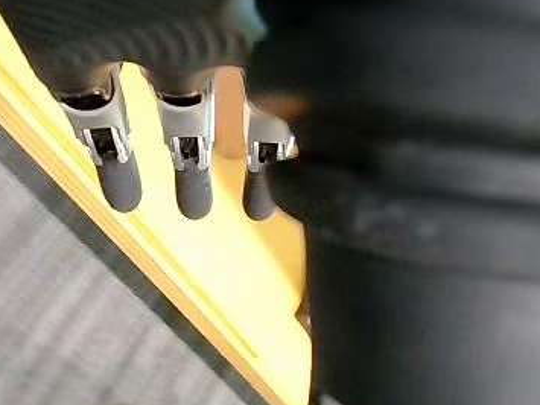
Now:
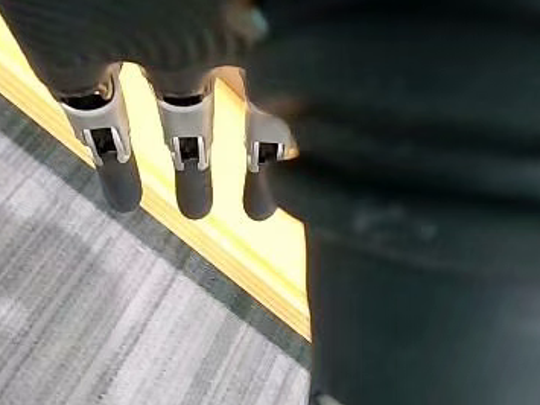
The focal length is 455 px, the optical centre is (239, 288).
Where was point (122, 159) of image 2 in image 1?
on the gripper
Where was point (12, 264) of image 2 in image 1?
out of view
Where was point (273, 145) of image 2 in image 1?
on the gripper
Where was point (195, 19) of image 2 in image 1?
on the gripper
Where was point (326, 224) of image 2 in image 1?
on the gripper
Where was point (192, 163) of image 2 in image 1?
on the gripper
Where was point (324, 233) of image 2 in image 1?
on the gripper
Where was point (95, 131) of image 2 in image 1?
on the gripper
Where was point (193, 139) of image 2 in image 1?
on the gripper
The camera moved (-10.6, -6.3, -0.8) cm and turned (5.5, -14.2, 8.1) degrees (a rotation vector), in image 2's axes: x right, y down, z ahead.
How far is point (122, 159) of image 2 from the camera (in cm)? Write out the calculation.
Match in image 1: it moves with the camera, so can't triangulate
Depth ≈ 14.8 cm
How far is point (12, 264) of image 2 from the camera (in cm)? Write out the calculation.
Match in image 1: out of view, so can't triangulate
Depth ≈ 51.5 cm
